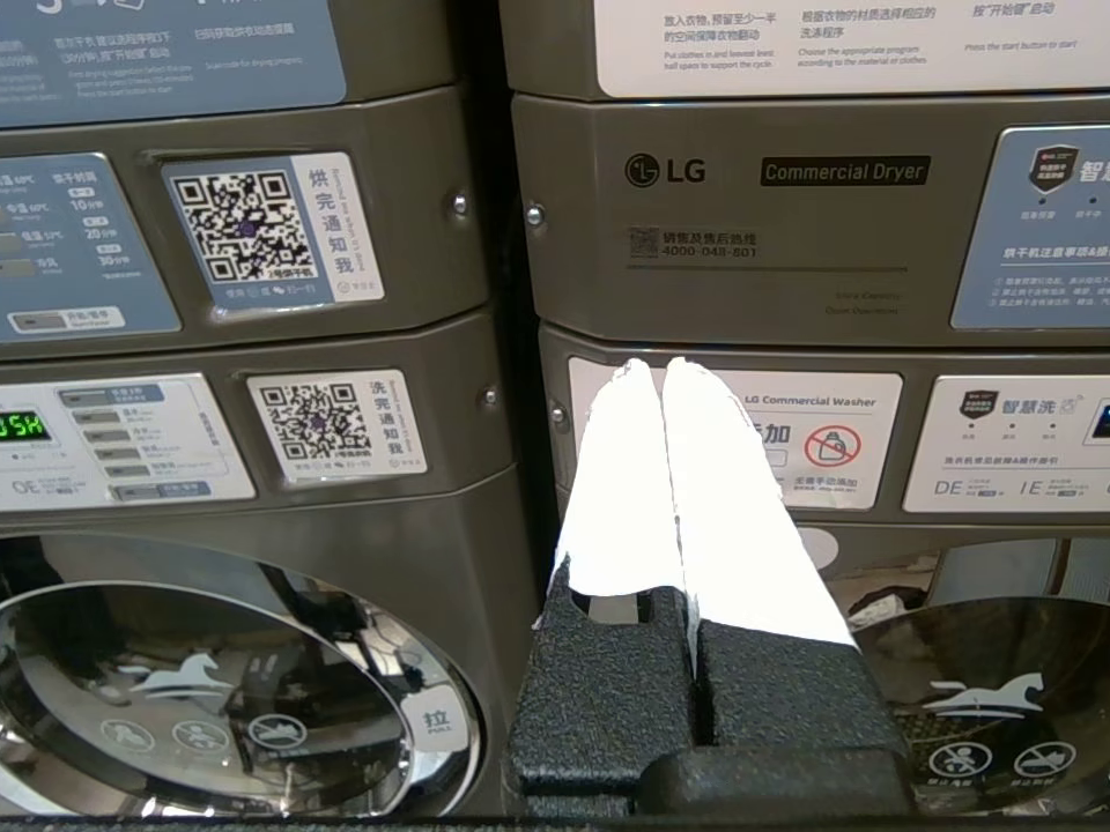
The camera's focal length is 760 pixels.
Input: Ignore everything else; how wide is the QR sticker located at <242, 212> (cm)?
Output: Somewhere near 6.3 cm.
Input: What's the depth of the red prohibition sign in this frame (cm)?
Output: Its depth is about 46.9 cm.
